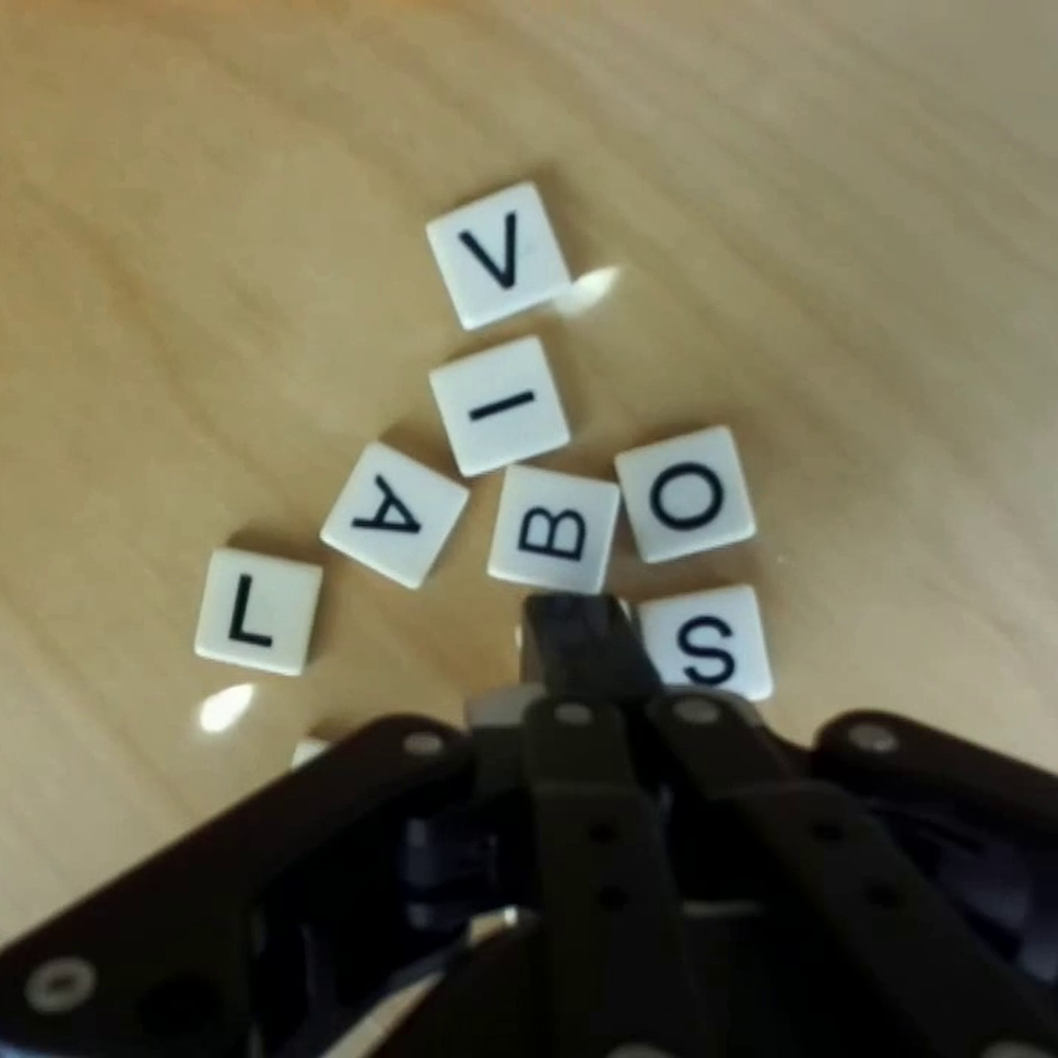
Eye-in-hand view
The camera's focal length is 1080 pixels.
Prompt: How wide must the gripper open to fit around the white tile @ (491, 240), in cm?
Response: 1.9 cm.

